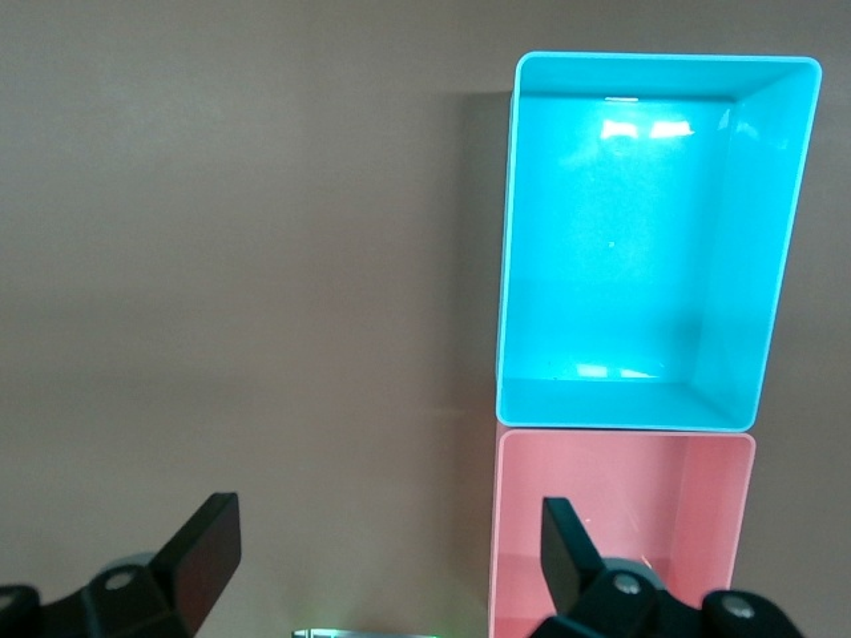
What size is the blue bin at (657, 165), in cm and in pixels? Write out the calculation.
Actual size ≈ 32.1 cm
Edges: (646, 428), (667, 55)
Apparent size = √((667 − 646)² + (428 − 55)²) = 374 px
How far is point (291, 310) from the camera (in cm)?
56.2
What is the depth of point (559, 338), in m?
0.562
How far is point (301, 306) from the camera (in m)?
0.560
